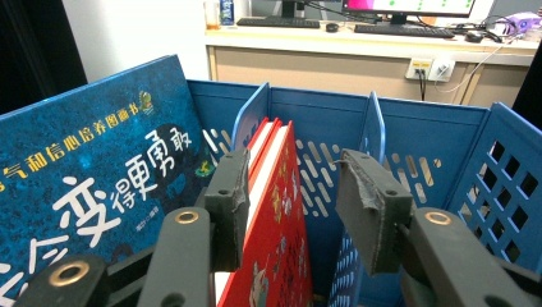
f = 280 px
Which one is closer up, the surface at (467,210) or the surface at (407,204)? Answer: surface at (407,204)
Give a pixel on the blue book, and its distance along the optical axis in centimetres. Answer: (96,192), 15 centimeters
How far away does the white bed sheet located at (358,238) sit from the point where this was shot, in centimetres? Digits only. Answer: Not visible
